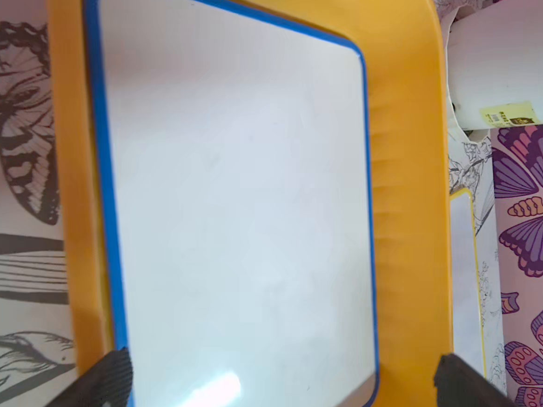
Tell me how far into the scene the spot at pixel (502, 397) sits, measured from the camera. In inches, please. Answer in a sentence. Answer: The distance between the lens and the spot at pixel (502, 397) is 2.8 in.
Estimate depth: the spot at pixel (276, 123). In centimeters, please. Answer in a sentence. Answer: The estimated depth of the spot at pixel (276, 123) from the camera is 21.2 cm.
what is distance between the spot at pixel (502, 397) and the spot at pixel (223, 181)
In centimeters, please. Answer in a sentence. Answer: The 3D distance between the spot at pixel (502, 397) and the spot at pixel (223, 181) comes to 15.3 cm.
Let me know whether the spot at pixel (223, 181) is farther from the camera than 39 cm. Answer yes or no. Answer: no
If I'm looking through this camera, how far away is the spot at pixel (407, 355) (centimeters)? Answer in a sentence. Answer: The camera sees the spot at pixel (407, 355) at a depth of 27.7 cm.
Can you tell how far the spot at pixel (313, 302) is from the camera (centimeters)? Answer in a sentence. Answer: The spot at pixel (313, 302) has a depth from the camera of 23.9 cm.
